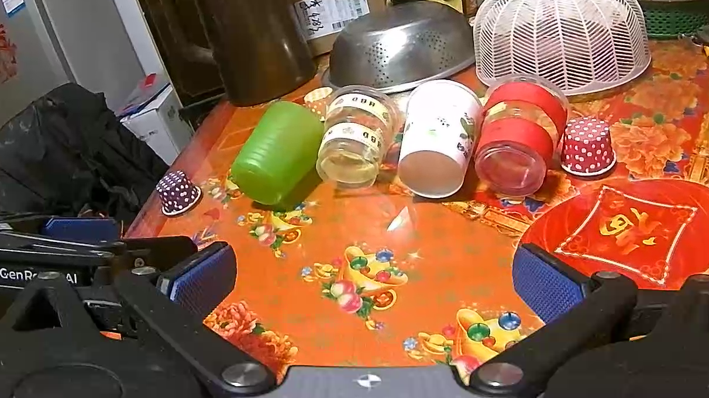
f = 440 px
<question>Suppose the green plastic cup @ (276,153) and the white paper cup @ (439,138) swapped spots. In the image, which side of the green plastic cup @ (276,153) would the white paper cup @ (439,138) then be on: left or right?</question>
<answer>left</answer>
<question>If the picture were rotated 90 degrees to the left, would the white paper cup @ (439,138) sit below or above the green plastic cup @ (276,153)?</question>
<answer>above</answer>
